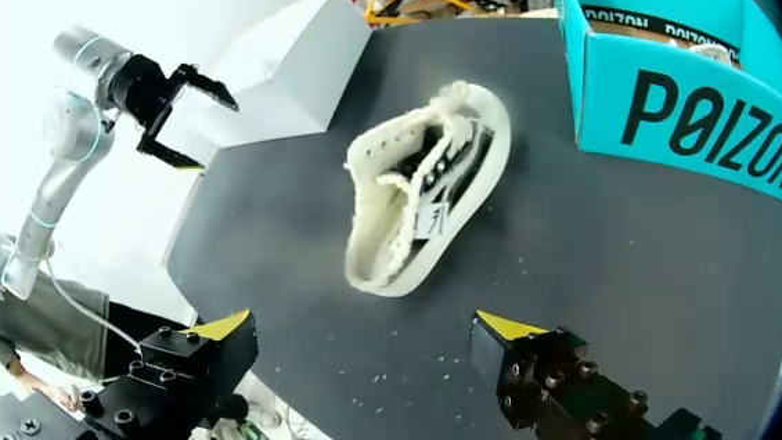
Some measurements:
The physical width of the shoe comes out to 14cm.
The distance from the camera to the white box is 42cm.
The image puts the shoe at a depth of 25cm.
